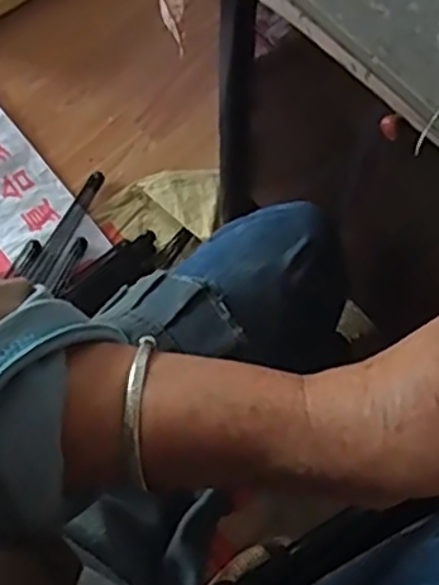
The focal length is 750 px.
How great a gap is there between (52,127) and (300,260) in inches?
30.08

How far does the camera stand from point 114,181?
1186mm

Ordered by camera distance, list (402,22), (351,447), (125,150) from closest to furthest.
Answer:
(351,447), (402,22), (125,150)

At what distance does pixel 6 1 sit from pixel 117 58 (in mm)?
200

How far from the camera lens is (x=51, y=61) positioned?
125.4 cm

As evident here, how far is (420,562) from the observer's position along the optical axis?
52.7 centimetres

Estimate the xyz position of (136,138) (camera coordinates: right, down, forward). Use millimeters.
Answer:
(-135, -249, 1214)

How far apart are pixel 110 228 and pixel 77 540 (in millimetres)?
768

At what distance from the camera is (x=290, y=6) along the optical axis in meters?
0.38

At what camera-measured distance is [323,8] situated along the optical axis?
0.36 meters

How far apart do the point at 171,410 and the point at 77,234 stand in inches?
35.86

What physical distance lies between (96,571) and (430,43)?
327 mm

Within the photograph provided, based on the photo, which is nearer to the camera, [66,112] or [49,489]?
[49,489]

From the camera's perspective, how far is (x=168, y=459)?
0.26 metres

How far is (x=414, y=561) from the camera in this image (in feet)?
1.74

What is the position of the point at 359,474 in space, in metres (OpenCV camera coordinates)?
(0.044, 0.057, 0.238)

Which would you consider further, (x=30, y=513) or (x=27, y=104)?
(x=27, y=104)

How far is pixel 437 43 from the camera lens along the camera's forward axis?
358mm

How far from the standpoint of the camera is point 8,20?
126.9cm

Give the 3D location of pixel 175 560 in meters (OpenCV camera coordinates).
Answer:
(-0.026, 0.159, 0.454)

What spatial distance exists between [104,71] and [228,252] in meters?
0.77

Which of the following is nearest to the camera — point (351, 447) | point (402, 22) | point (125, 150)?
point (351, 447)

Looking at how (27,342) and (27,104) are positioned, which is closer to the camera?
(27,342)
